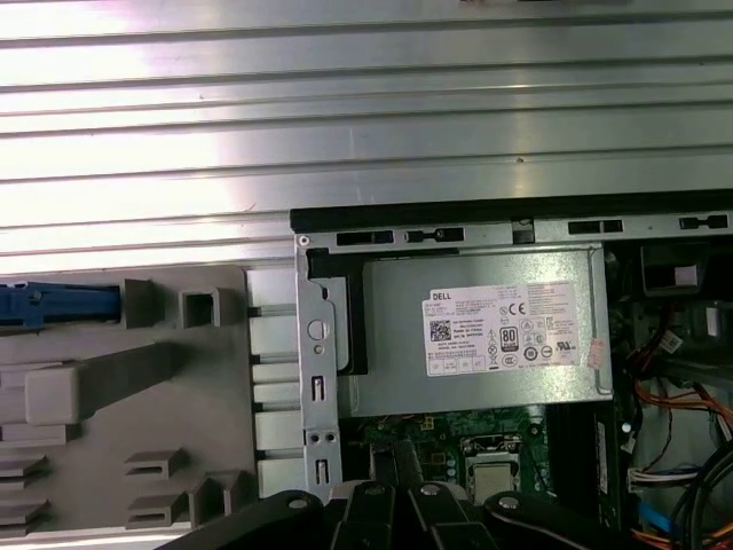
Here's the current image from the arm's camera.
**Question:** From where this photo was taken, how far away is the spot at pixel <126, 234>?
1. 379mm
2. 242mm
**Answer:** 1. 379mm

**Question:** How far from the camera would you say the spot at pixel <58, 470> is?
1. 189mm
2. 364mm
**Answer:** 2. 364mm

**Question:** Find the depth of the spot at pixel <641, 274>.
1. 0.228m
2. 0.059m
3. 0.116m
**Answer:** 1. 0.228m

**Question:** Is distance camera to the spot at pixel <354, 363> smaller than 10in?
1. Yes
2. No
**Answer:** 1. Yes

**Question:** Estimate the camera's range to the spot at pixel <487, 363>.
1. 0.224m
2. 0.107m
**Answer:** 1. 0.224m

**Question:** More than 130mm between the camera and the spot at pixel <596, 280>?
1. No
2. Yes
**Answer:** 2. Yes

